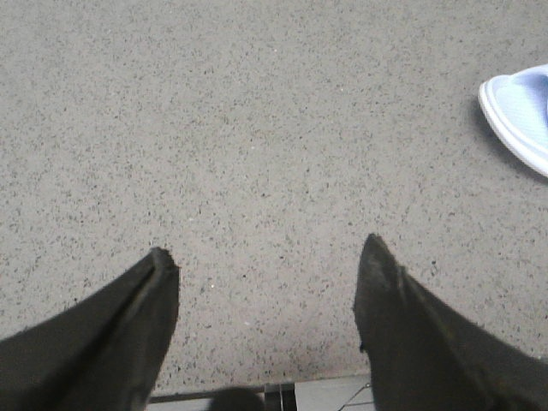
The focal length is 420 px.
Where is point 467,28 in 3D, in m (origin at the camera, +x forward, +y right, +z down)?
(0.407, 0.186, -0.151)

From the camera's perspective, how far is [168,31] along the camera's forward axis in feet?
1.411

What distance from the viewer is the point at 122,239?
12.07 inches

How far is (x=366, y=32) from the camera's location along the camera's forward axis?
1.353ft

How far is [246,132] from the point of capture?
354 millimetres

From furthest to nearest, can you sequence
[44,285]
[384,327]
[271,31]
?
1. [271,31]
2. [44,285]
3. [384,327]

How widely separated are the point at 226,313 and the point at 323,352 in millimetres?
66

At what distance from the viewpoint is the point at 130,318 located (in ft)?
0.273

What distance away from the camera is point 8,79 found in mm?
404

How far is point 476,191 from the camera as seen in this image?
12.27 inches

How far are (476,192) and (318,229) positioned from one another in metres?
0.121

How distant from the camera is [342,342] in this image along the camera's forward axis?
261mm

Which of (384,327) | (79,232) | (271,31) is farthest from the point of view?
(271,31)

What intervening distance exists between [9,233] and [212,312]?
0.168 metres

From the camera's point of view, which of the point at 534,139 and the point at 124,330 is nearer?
the point at 124,330

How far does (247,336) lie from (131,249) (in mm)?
105

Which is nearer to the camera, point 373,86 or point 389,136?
point 389,136

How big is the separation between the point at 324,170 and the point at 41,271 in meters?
0.217

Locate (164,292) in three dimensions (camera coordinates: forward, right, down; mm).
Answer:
(100, -26, 25)

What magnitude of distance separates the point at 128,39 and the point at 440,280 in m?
0.363

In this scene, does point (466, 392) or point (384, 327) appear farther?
point (384, 327)

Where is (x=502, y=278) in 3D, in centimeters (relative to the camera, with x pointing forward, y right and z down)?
(27.6, 14.8, 6.0)

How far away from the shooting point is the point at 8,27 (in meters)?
0.447
